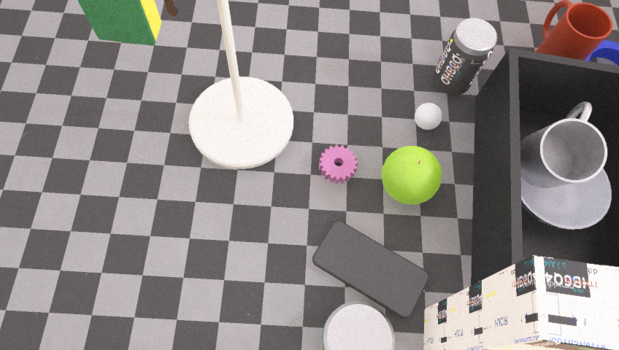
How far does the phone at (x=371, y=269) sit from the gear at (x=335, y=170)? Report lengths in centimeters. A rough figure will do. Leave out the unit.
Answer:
14
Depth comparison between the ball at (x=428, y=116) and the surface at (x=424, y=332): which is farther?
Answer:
ball at (x=428, y=116)
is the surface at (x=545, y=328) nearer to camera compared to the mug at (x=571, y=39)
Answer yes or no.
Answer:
Yes
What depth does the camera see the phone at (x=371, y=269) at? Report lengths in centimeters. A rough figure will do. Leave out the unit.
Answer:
60
